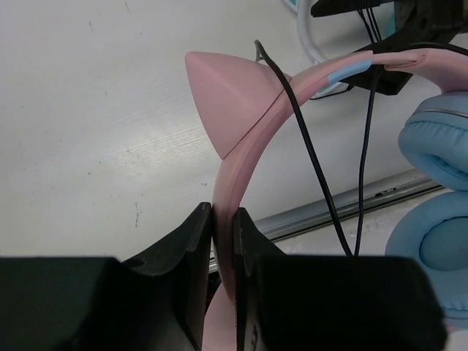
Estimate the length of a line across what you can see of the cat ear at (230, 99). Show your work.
Actual size ≈ 4.2 cm
Opposite edges: (185, 58), (255, 122)
Size in pixels = √((255 - 185)² + (122 - 58)²) = 95 px
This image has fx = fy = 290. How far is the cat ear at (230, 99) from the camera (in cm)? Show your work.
Distance = focal length · actual size / size in pixels = 290 · 4.2 / 95 = 12.8 cm
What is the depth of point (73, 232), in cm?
47.9
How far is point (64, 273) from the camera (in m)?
0.034
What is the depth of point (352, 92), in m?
0.436
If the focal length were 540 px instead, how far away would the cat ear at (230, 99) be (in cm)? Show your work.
Distance = focal length · actual size / size in pixels = 540 · 4.2 / 95 = 23.9 cm
